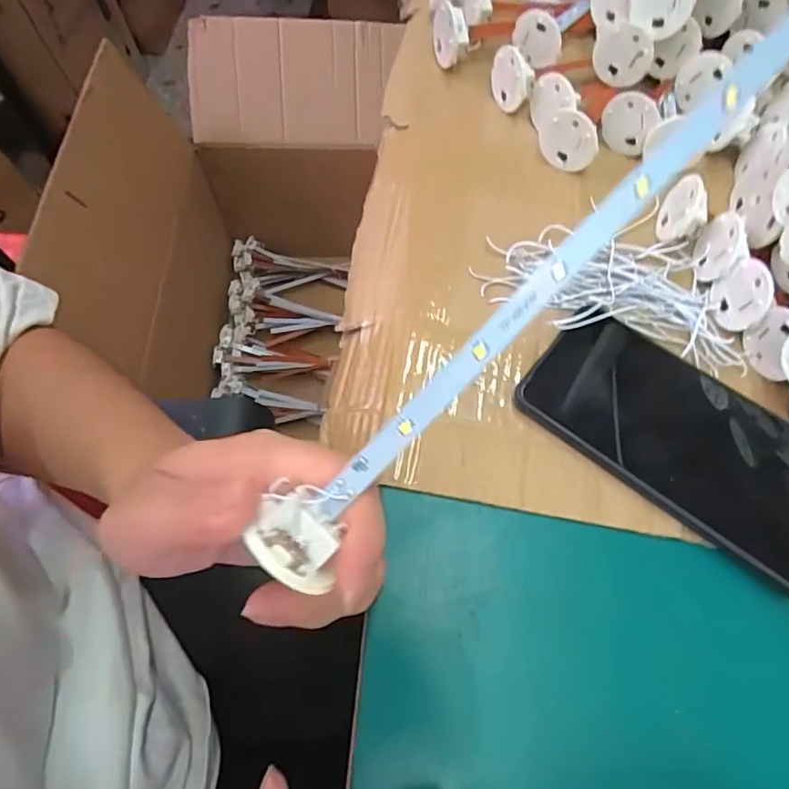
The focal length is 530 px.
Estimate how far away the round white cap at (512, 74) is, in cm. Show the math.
Endpoints: (518, 49), (503, 111)
Physical size ≈ 4.4 cm
Size in pixels = √((518 - 503)² + (111 - 49)²) = 64 px
Depth = focal length × physical size / size in pixels = 530 × 4.4 / 64 = 36.4 cm
